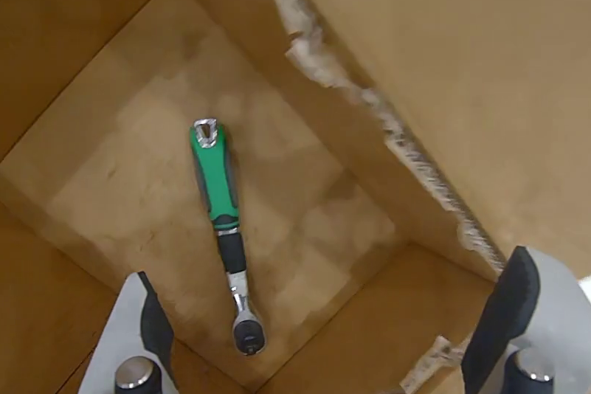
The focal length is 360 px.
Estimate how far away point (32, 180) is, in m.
0.260
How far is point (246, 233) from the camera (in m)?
0.314
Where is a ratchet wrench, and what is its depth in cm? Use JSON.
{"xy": [223, 223], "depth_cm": 29.1}
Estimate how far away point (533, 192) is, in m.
0.169
